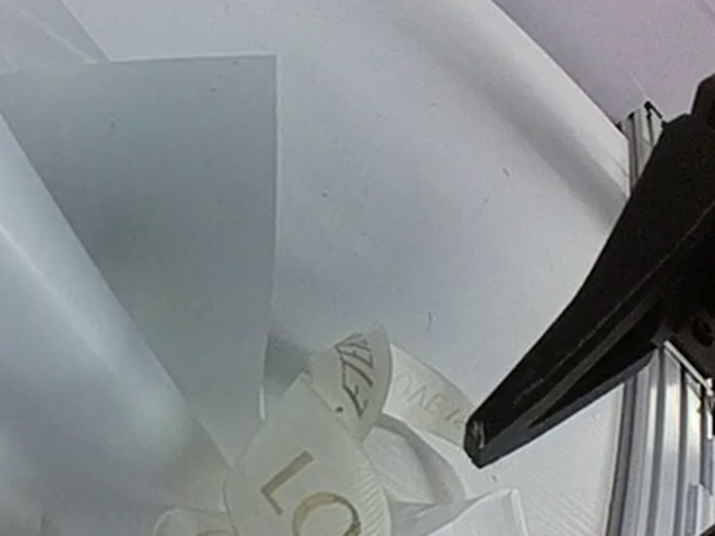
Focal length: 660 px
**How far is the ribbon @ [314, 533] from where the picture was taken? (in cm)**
I'd say 8.4 centimetres.

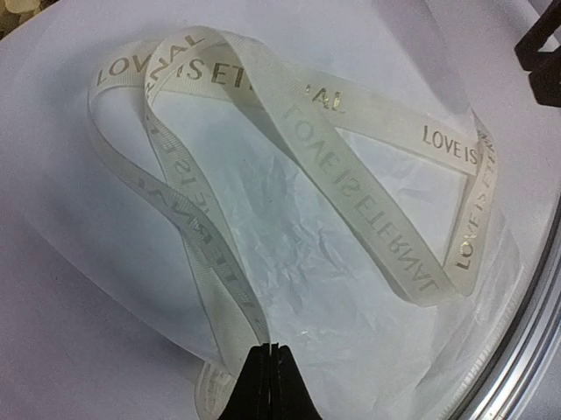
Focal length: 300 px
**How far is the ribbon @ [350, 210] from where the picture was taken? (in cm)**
I'd say 13.7 centimetres.

